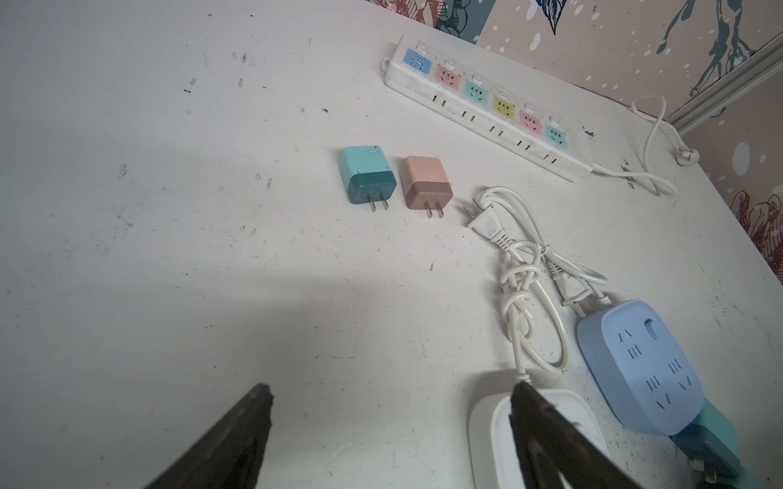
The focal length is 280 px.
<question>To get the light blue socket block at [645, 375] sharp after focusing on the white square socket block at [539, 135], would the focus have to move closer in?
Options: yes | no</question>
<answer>yes</answer>
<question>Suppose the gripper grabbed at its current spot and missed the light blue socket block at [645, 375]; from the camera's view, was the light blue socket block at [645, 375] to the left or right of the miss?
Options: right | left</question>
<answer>right</answer>
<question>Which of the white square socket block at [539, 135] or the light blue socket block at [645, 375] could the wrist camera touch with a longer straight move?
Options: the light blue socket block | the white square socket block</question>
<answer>the white square socket block</answer>
